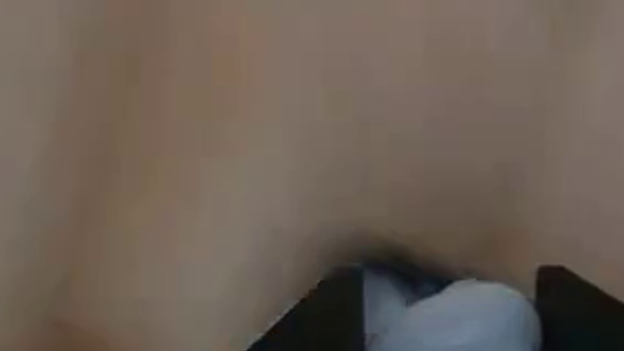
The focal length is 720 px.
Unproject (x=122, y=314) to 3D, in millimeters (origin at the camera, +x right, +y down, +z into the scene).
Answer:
(-58, 43, 230)

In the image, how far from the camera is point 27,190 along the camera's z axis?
0.723ft

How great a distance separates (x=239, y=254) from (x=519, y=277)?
9.0 cm

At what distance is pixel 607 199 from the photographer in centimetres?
22.2

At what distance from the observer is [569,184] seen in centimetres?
22.1

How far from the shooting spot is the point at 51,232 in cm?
22.3

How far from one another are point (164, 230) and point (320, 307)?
14.5cm

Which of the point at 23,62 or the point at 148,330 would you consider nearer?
the point at 23,62

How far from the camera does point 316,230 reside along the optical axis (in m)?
0.22

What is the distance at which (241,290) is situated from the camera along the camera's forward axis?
0.750 feet

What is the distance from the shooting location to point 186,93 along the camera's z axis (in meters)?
0.21

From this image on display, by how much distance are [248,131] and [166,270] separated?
0.05m

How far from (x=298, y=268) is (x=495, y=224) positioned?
64 millimetres

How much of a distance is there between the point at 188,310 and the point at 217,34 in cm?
8.6

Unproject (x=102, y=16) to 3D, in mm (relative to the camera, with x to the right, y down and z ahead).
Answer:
(-58, -45, 208)

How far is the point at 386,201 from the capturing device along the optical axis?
222 mm

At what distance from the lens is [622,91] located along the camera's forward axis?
0.21 meters

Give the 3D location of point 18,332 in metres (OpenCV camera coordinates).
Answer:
(-0.089, 0.048, 0.231)

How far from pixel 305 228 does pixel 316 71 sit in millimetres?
49
